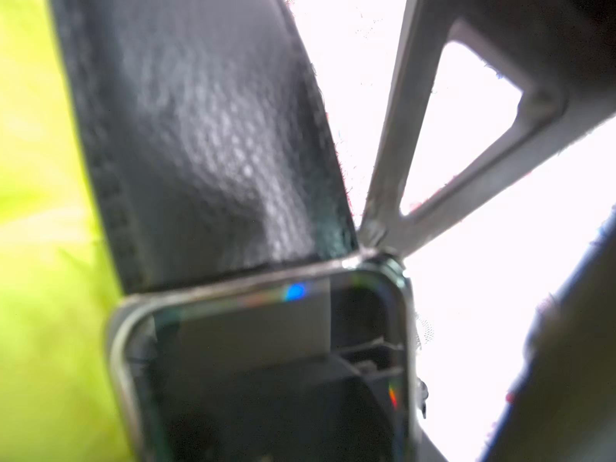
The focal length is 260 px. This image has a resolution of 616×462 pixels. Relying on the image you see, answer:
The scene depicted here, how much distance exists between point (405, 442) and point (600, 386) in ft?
0.105

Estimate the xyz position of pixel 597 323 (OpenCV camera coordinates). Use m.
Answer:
(0.042, 0.012, 0.039)

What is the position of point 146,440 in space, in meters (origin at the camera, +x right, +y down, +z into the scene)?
(-0.028, 0.034, 0.045)

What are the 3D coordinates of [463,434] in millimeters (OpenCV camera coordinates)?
(36, 44, 62)

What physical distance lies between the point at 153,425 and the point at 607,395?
69 millimetres

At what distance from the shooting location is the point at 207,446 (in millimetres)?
48

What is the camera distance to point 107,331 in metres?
0.041

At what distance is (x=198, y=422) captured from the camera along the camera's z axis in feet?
0.154

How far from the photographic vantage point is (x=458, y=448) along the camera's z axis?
0.193 feet

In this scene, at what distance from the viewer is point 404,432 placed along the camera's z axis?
52 millimetres

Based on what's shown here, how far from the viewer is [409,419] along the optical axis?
52 mm

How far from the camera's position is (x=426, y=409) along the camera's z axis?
7.2 cm

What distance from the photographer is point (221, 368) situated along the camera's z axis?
1.83 inches

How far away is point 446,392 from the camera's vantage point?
415mm

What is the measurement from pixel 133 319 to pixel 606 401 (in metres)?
0.069
